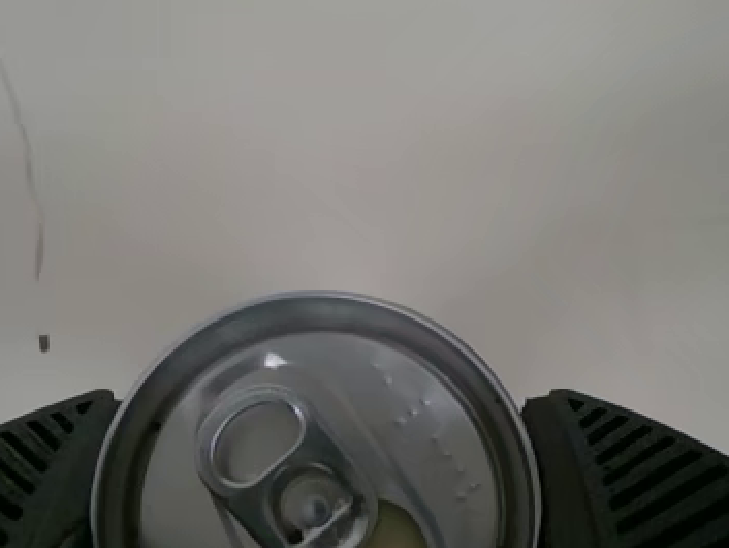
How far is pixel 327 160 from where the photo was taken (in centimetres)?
32.9

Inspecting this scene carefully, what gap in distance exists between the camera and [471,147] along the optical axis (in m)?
0.332

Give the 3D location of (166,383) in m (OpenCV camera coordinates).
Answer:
(-0.027, 0.015, 0.108)

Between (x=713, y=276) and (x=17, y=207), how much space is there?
27.6cm

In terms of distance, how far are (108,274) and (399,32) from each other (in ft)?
0.510

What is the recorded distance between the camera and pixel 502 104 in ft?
1.108

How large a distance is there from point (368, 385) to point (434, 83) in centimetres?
25.2

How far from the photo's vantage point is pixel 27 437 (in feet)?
0.354

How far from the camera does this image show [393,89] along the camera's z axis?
33.9 cm

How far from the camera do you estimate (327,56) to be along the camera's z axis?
342 millimetres

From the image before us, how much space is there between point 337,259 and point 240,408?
214mm

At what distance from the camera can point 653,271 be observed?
31.8cm

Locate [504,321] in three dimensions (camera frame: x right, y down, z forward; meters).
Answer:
(0.054, 0.019, 0.310)

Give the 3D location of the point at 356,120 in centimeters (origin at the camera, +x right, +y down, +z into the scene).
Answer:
(-0.3, -6.1, 33.4)

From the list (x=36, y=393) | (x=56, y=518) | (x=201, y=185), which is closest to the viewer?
(x=56, y=518)

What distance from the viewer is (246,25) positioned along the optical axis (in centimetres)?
34.6

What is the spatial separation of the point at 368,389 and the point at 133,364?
0.702 feet

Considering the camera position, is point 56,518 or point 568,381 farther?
point 568,381

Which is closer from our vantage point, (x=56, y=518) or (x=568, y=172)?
(x=56, y=518)

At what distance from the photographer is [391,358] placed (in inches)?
4.30

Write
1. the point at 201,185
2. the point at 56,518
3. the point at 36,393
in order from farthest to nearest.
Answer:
the point at 201,185, the point at 36,393, the point at 56,518

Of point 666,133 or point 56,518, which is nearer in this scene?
point 56,518
